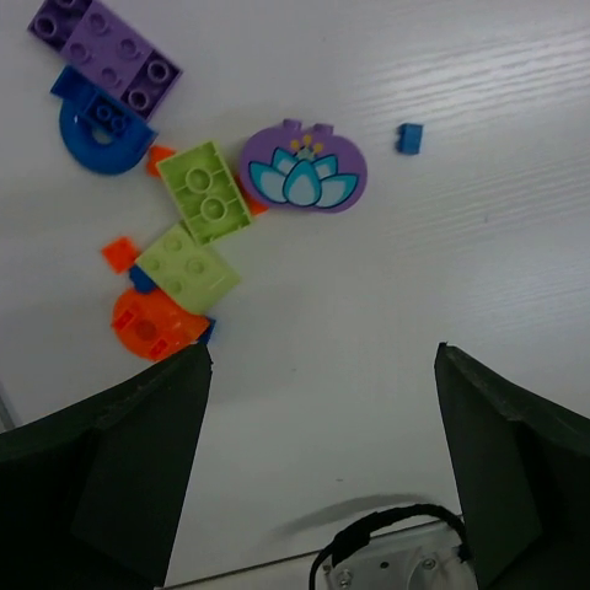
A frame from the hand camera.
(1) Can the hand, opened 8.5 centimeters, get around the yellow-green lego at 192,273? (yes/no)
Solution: Yes.
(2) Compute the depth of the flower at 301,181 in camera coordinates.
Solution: The camera is 23.6 centimeters from the flower at 301,181.
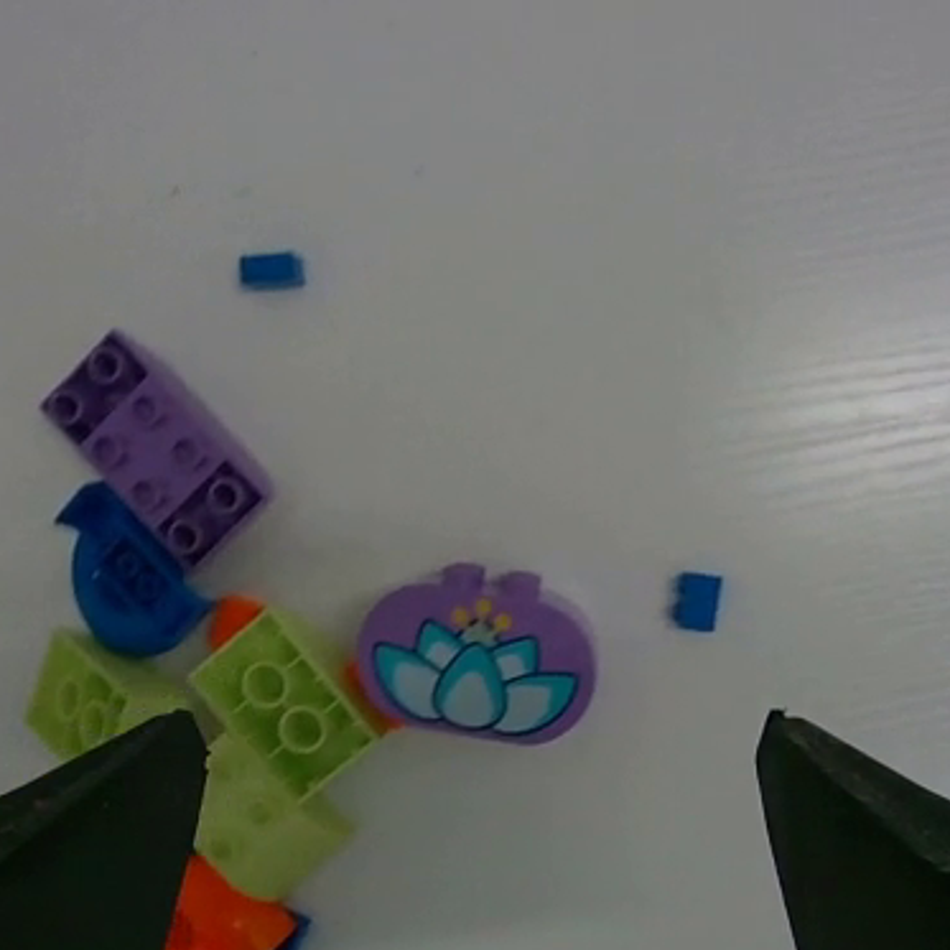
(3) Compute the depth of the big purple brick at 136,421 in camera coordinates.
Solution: The camera is 26.8 centimeters from the big purple brick at 136,421.
